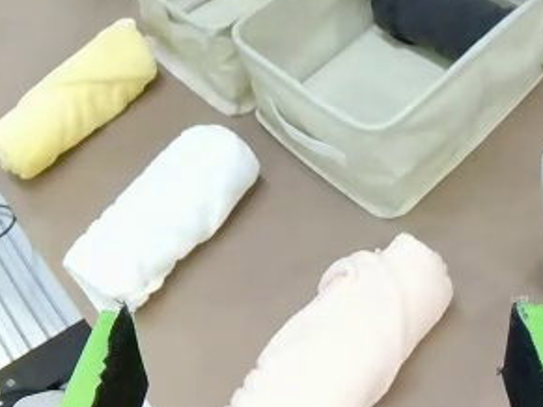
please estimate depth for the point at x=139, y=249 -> around 62.6 cm
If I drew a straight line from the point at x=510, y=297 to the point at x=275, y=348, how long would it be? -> around 21.8 cm
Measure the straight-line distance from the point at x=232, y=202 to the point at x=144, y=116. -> around 20.2 cm
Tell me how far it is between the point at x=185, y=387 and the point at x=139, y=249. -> around 13.5 cm
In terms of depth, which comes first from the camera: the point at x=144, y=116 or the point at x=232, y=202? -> the point at x=232, y=202
